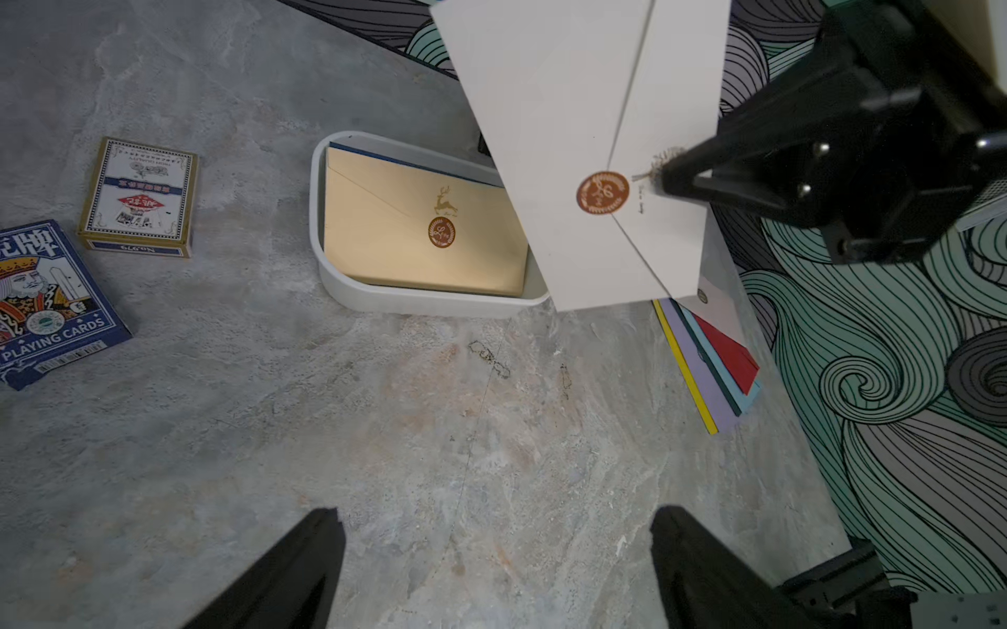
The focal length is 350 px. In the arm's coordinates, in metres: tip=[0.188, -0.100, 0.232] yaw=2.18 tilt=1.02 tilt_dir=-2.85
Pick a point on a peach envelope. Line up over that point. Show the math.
Peach envelope: pixel (393, 232)
Going straight down, the gripper lands at: (365, 517)
Error right in the picture ≈ -0.018 m (as if seen from straight overhead; perspective puts the point's pixel right of the landing spot)
Error up in the picture ≈ 0.227 m
Picture right, in the arm's axes = (cos(yaw), sin(yaw)) = (cos(2.18), sin(2.18)) = (-0.572, 0.820)
Picture up, in the arm's axes = (-sin(yaw), cos(yaw)) = (-0.820, -0.572)
Move = error right × picture right + error up × picture up = -0.018 × (-0.572, 0.820) + 0.227 × (-0.820, -0.572) = (-0.176, -0.145) m
Goal = tip + move = (0.188, -0.100) + (-0.176, -0.145) = (0.012, -0.245) m
Length of the move = √((-0.176)² + (-0.145)²) = 0.228 m
Lined up already (within 0.02 m)? 0.228 ≥ 0.02, so no
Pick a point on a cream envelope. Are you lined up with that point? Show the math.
Cream envelope: pixel (572, 136)
Going straight down, the gripper lands at: (365, 517)
Error right in the picture ≈ 0.046 m
Error up in the picture ≈ 0.172 m
Picture right, in the arm's axes = (cos(yaw), sin(yaw)) = (cos(2.18), sin(2.18)) = (-0.572, 0.820)
Picture up, in the arm's axes = (-sin(yaw), cos(yaw)) = (-0.820, -0.572)
Move = error right × picture right + error up × picture up = 0.046 × (-0.572, 0.820) + 0.172 × (-0.820, -0.572) = (-0.167, -0.061) m
Goal = tip + move = (0.188, -0.100) + (-0.167, -0.061) = (0.021, -0.161) m
Length of the move = √((-0.167)² + (-0.061)²) = 0.178 m
Lined up (within 0.02 m)? 0.178 ≥ 0.02, so no
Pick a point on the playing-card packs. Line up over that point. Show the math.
Playing-card packs: pixel (136, 197)
Going straight down, the gripper lands at: (365, 517)
Error right in the picture ≈ -0.210 m
Error up in the picture ≈ 0.210 m
Picture right, in the arm's axes = (cos(yaw), sin(yaw)) = (cos(2.18), sin(2.18)) = (-0.572, 0.820)
Picture up, in the arm's axes = (-sin(yaw), cos(yaw)) = (-0.820, -0.572)
Move = error right × picture right + error up × picture up = -0.210 × (-0.572, 0.820) + 0.210 × (-0.820, -0.572) = (-0.052, -0.292) m
Goal = tip + move = (0.188, -0.100) + (-0.052, -0.292) = (0.136, -0.392) m
Length of the move = √((-0.052)² + (-0.292)²) = 0.297 m
Lined up already (within 0.02 m)? 0.297 ≥ 0.02, so no
